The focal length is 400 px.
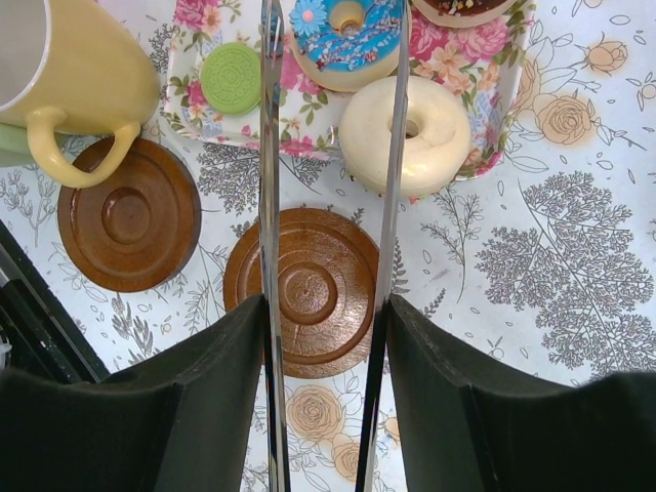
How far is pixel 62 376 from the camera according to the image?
0.316 meters

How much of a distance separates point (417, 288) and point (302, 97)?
0.141m

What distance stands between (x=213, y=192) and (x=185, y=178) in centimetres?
2.0

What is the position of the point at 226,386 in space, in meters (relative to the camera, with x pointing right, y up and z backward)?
(-0.024, -0.031, -0.092)

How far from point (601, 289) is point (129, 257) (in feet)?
0.994

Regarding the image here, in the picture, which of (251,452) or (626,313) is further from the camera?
(251,452)

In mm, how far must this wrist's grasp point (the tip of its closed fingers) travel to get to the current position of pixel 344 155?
93

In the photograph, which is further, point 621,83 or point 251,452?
point 251,452

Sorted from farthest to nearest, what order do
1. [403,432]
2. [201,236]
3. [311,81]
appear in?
[201,236] > [311,81] > [403,432]

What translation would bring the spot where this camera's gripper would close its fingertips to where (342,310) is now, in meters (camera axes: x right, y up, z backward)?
(0.010, -0.018, -0.104)

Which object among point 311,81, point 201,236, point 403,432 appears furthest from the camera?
point 201,236

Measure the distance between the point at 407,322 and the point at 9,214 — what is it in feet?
1.121

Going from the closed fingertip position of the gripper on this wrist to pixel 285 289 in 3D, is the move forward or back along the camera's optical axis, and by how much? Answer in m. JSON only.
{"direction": "forward", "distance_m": 0.111}

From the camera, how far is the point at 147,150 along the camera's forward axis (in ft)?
0.890

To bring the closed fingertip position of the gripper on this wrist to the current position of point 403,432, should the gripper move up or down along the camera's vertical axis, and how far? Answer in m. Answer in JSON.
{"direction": "down", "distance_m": 0.032}

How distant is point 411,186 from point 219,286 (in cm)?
15.2

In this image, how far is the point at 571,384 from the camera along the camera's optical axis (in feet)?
0.777

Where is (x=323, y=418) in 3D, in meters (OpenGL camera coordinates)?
(-0.003, -0.113, -0.270)

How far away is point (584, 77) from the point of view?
225 mm

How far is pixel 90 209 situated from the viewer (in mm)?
285

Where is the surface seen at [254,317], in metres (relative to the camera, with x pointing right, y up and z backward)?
(-0.023, -0.021, -0.124)

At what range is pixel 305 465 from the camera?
27.5 cm

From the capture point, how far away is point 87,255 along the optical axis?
287mm

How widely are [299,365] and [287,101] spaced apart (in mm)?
170

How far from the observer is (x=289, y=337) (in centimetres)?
26.1

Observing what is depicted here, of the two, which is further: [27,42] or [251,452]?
[251,452]

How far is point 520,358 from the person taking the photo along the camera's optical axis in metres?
0.242
